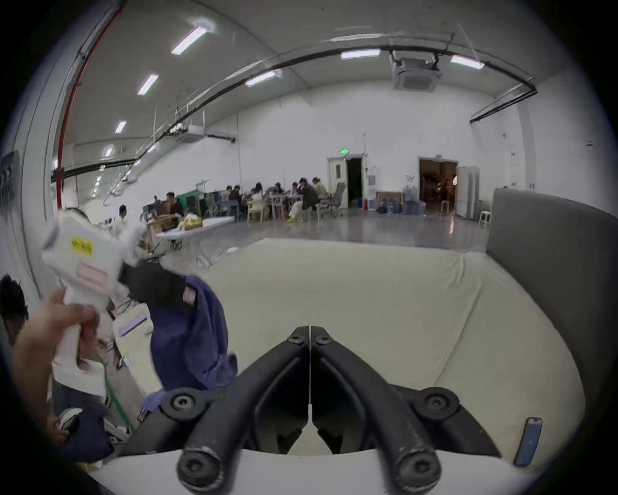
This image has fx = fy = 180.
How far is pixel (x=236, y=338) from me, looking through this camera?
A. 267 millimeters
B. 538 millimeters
B
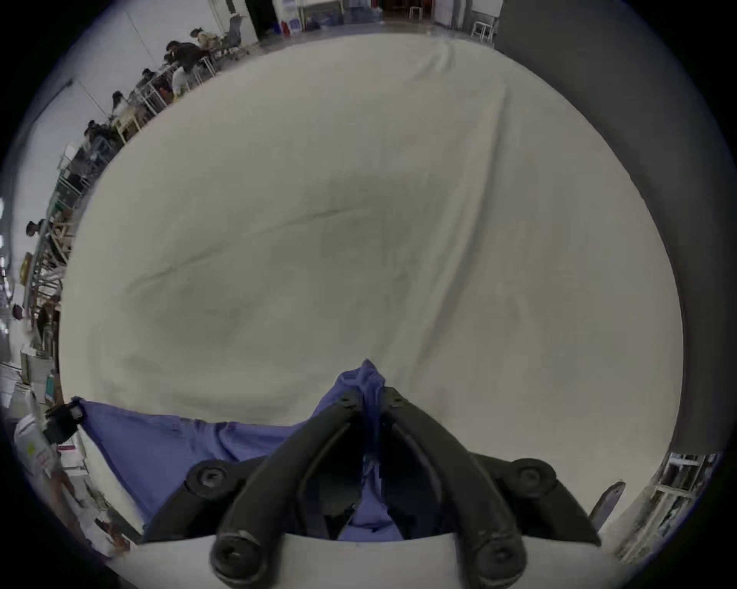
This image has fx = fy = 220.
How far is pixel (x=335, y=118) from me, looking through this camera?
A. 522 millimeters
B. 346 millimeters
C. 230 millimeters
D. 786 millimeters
C
